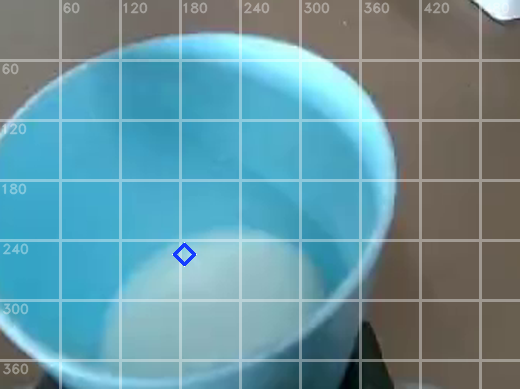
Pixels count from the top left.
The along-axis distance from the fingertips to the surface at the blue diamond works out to 0.2 inches.
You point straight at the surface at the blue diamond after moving 0.5 inches left and 0.9 inches up.
